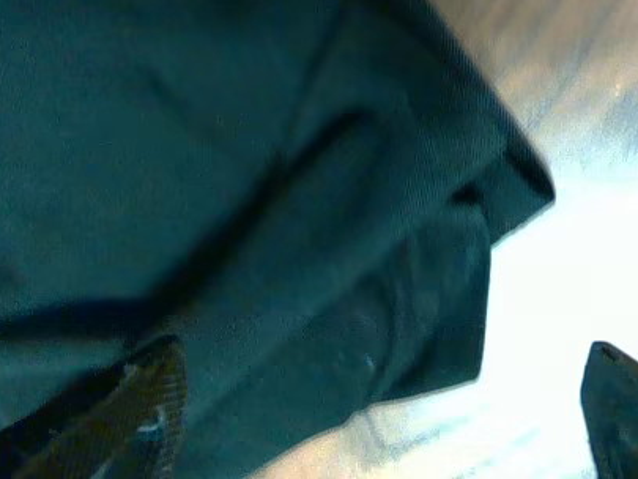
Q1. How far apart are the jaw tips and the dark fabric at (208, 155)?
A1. 0.127 metres.

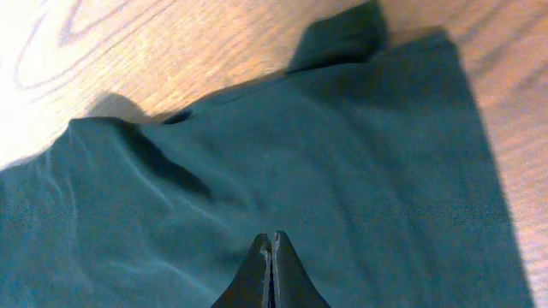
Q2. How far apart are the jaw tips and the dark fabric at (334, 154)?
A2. 0.124 metres.

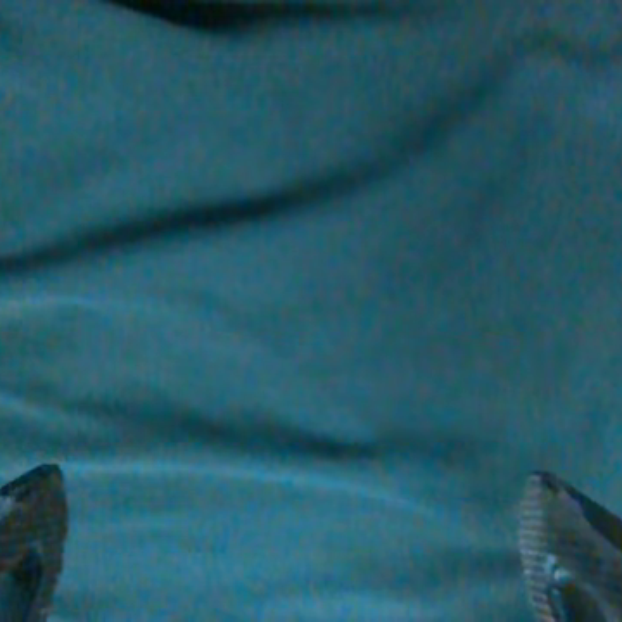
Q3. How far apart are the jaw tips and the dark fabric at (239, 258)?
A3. 0.169 metres.

